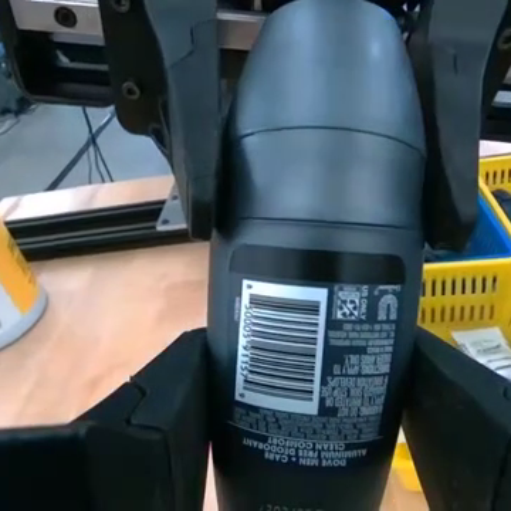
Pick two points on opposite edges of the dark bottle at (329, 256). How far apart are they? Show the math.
True size ≈ 3.9 cm
Opposite edges: (212, 251), (420, 260)
Size in the image = √((420 - 212)² + (260 - 251)²) = 208 px
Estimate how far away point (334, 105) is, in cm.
8.1
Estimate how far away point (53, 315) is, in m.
0.454
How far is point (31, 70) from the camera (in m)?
0.148
